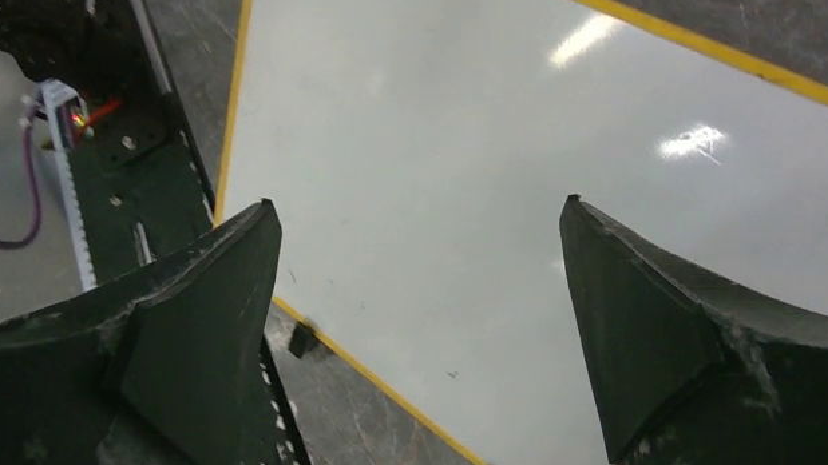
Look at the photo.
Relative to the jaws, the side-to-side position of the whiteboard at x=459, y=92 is 0.7 inches to the right.
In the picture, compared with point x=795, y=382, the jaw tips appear higher.
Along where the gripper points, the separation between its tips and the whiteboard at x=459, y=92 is 4.7 inches.
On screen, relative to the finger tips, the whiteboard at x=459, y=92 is higher.
